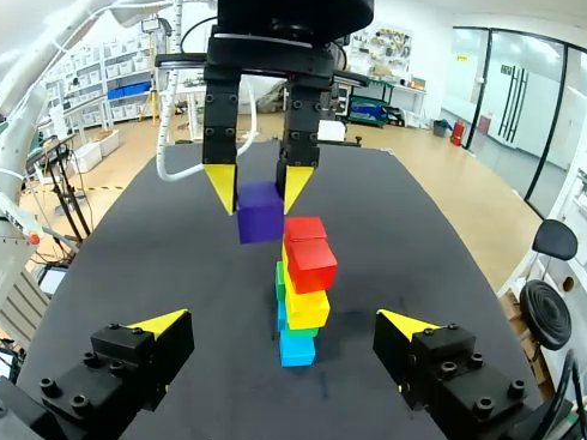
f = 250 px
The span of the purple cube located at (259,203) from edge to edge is 30 mm.
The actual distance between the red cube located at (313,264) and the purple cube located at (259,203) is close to 61 mm.
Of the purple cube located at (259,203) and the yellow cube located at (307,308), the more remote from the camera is the yellow cube.
